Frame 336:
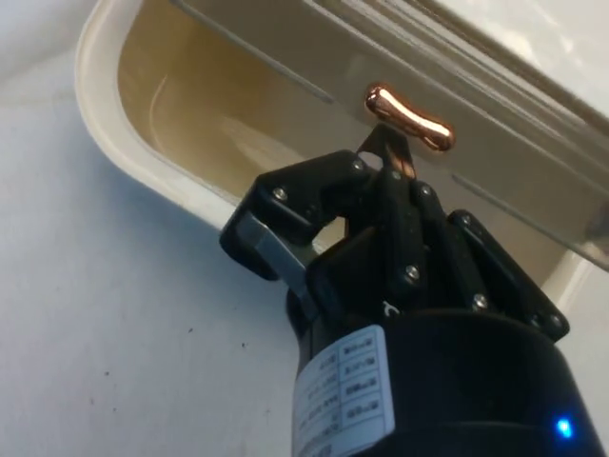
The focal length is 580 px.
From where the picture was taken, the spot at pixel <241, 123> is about 48.1 centimetres away.
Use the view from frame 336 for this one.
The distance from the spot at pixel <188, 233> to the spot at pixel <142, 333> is 9.0 centimetres.
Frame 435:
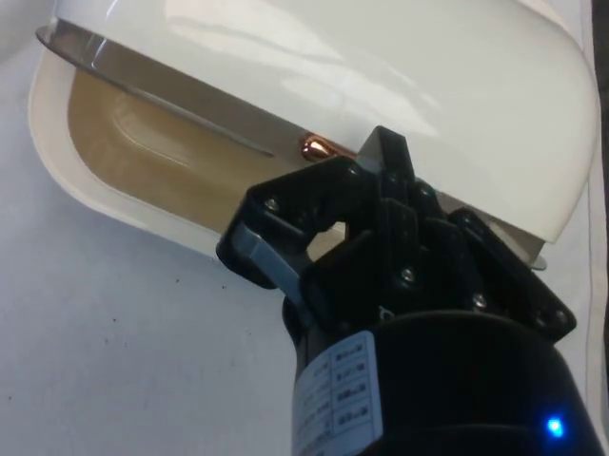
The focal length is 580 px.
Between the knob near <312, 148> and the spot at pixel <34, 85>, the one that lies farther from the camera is the spot at pixel <34, 85>.
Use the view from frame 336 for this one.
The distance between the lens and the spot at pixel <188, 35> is 46.0 centimetres.
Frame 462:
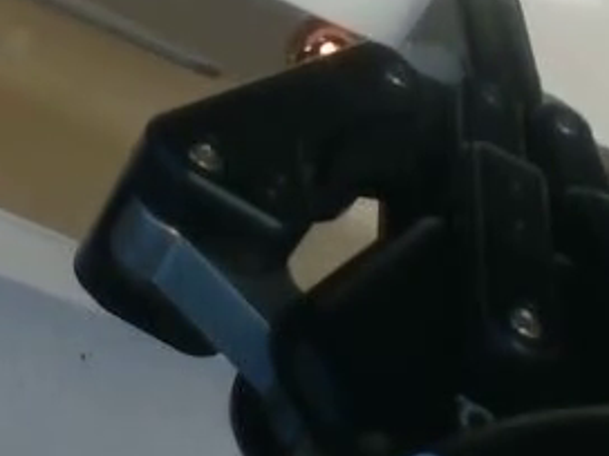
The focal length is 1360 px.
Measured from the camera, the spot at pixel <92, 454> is 57.6 centimetres away.
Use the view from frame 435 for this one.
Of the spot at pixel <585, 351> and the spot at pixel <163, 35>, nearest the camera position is the spot at pixel <163, 35>.
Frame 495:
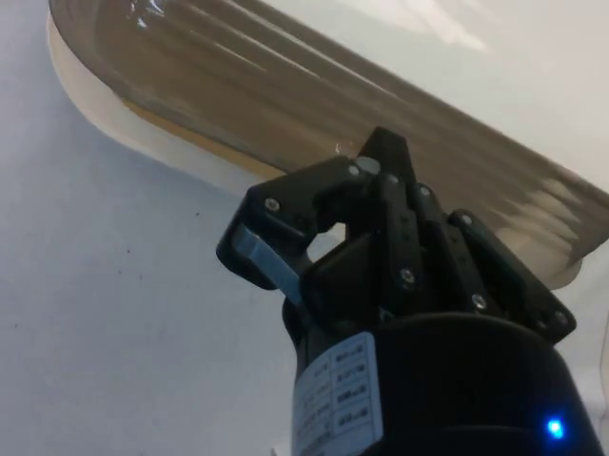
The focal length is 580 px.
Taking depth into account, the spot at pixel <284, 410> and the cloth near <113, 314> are 22.2 centimetres apart.
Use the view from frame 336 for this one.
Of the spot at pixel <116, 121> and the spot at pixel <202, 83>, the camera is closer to the spot at pixel <116, 121>.
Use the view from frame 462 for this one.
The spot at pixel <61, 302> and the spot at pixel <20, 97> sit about 8.9 centimetres from each other.
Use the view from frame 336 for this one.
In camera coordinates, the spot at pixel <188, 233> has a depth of 47.8 centimetres.
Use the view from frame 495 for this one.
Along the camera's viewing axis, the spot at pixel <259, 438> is 66.9 centimetres out.
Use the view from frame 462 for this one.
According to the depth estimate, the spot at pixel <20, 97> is 51.2 centimetres from the camera.
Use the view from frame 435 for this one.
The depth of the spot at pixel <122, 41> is 25.9 centimetres.
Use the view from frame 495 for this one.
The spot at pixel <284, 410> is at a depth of 65.5 centimetres.
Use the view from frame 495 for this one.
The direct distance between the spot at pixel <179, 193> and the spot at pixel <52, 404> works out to 27.8 centimetres.
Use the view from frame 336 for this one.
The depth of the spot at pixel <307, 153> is 48.5 centimetres.
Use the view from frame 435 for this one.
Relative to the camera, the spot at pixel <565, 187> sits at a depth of 32.0 centimetres.
